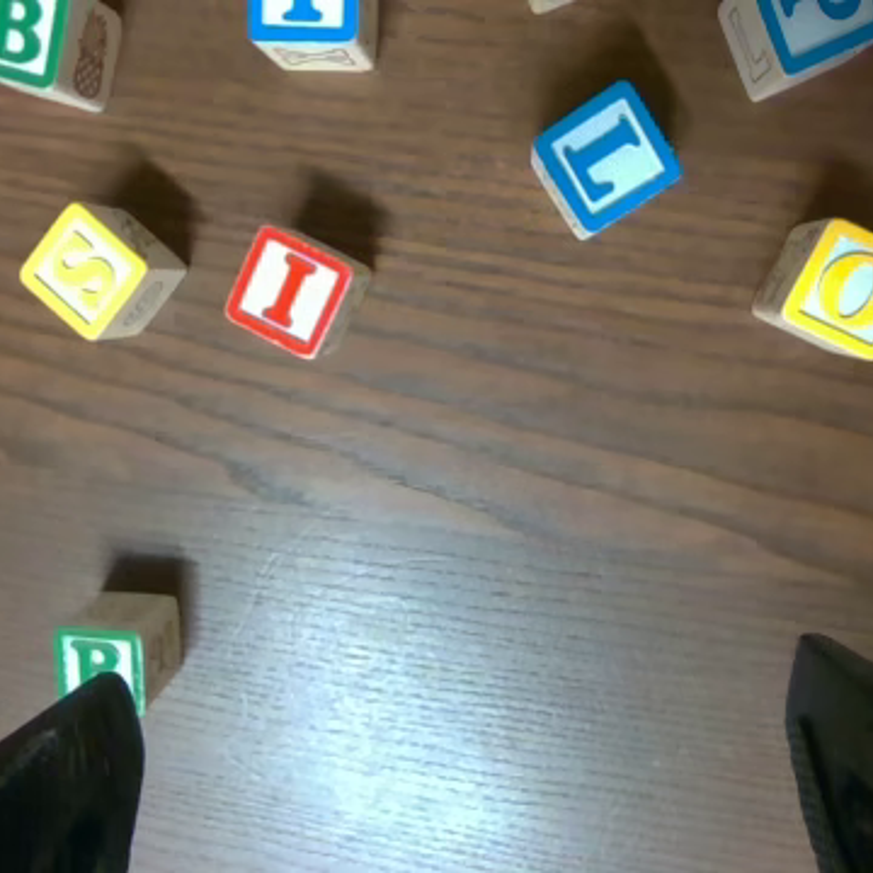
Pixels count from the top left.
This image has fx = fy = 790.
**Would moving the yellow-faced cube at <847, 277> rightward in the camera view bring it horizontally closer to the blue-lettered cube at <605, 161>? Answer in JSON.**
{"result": "no"}

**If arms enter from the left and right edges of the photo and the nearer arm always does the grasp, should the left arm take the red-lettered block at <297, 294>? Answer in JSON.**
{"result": "yes"}

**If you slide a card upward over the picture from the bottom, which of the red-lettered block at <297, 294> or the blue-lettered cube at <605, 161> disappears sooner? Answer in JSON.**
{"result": "the red-lettered block"}

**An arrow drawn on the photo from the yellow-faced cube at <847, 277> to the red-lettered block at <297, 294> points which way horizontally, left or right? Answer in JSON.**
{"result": "left"}

